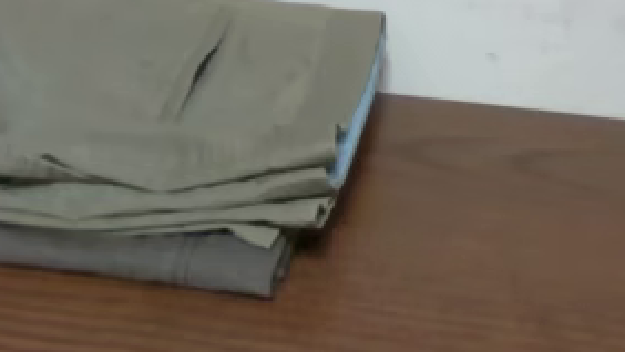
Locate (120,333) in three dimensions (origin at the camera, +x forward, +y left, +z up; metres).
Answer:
(0.361, 0.087, -0.074)

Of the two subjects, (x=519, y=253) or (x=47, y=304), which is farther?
(x=519, y=253)

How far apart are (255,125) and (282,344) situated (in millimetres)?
165

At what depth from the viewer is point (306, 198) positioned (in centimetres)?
39.2

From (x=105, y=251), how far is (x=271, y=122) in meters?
0.130

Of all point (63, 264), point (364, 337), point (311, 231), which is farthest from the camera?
point (311, 231)

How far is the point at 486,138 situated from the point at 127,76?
0.255 meters

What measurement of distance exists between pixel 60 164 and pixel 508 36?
0.332m

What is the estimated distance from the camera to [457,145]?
21.03 inches

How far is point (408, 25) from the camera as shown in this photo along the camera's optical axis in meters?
0.574

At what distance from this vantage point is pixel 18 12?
1.765ft

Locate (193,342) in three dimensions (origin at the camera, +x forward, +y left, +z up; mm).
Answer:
(355, 53, -78)

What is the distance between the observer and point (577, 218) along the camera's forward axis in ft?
1.466

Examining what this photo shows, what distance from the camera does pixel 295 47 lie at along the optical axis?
527mm

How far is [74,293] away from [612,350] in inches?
10.70

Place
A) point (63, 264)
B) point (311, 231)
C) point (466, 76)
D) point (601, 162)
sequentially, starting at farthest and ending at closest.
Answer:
point (466, 76)
point (601, 162)
point (311, 231)
point (63, 264)

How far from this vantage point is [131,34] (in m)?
0.534

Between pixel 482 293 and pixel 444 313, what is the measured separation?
28 mm

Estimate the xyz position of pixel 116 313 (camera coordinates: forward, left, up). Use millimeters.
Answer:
(374, 91, -67)

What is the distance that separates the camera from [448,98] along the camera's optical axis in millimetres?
597

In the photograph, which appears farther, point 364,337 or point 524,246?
point 524,246

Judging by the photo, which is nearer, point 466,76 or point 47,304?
point 47,304

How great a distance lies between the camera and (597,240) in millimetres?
426
